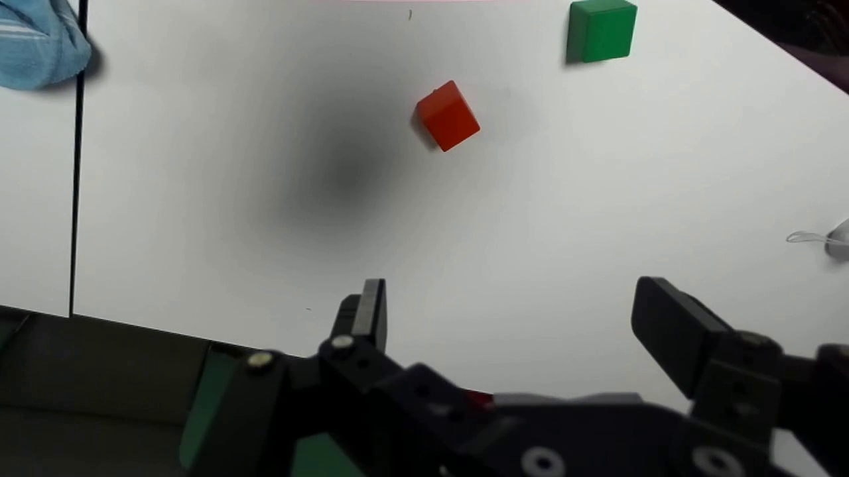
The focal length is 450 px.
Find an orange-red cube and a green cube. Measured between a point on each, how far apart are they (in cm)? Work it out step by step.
Orange-red cube: pixel (449, 117), depth ≈ 50.0 cm
Green cube: pixel (603, 30), depth ≈ 46.2 cm
Offset across the image ≈ 17.3 cm
Depth offset = 50.0 - 46.2 = 3.8 cm
Total distance = √(offset across the image² + depth offset²) = √(17.3² + 3.8²) = 17.7 cm
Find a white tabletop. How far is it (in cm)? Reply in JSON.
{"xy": [564, 199], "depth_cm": 64.9}
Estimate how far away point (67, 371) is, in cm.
129.8
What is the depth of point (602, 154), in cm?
61.0
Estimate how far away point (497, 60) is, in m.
0.519
